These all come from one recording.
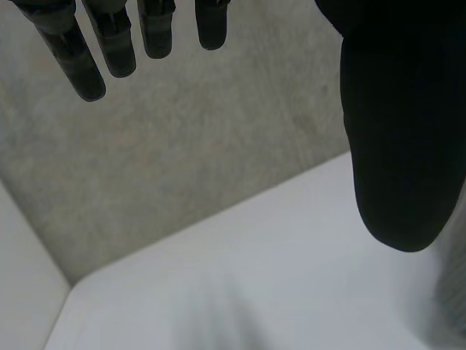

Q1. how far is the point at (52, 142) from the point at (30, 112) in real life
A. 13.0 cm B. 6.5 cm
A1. B

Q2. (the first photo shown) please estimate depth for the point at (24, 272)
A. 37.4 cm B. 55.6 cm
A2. B

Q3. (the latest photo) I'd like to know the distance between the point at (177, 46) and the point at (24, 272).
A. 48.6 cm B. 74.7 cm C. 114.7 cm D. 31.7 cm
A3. A

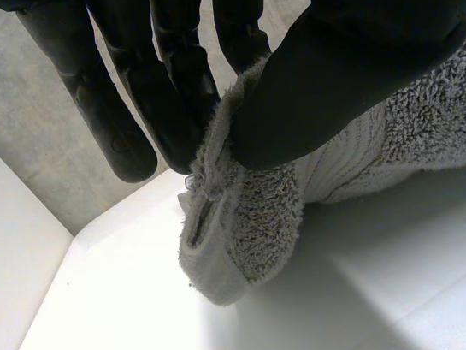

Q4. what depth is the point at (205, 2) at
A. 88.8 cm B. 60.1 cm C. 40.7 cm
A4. B

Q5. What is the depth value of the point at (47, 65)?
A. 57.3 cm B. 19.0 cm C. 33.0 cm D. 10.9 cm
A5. A

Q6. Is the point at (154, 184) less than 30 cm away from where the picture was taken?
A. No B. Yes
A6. A

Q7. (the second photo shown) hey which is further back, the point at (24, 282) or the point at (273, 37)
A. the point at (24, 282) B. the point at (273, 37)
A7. B

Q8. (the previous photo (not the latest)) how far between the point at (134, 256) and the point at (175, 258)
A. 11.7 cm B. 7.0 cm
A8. A

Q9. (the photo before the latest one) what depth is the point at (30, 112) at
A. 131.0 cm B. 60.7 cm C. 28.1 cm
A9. B

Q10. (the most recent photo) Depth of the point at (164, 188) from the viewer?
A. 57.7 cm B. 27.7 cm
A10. A

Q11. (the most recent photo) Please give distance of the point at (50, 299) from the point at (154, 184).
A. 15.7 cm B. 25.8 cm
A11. B

